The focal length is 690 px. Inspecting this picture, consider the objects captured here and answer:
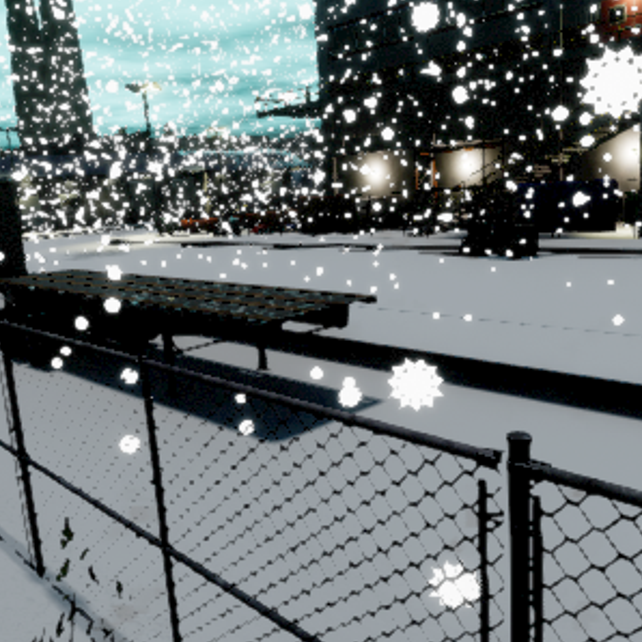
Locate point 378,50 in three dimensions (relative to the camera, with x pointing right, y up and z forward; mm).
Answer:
(3450, 16549, 42445)

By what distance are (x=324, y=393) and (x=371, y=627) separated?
619 centimetres

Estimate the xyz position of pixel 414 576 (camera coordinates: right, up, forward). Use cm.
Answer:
(77, -212, 574)

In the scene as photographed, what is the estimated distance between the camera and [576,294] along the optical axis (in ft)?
55.3

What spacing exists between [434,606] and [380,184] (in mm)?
40495

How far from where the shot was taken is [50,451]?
8.39 m

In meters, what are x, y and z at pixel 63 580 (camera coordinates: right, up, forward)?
(-2.00, -2.01, 5.27)

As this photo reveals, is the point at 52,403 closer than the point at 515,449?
No

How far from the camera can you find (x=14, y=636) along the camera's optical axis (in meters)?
4.50

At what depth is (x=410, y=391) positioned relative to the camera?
1.13m

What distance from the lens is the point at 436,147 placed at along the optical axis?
38.5m

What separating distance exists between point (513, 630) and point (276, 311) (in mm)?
7429

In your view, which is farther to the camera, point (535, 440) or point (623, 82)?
point (535, 440)

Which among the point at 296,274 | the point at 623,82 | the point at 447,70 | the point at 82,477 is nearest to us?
the point at 623,82

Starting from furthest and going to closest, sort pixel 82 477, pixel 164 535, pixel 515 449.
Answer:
1. pixel 82 477
2. pixel 164 535
3. pixel 515 449

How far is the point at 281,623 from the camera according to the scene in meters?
2.97

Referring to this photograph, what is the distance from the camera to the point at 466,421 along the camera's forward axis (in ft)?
30.5

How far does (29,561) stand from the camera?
5.56m

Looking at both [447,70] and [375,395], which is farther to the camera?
[447,70]

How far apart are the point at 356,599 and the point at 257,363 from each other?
317 inches

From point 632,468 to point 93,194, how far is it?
9.91 metres

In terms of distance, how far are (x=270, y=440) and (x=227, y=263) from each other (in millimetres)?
20893

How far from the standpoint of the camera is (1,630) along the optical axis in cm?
456
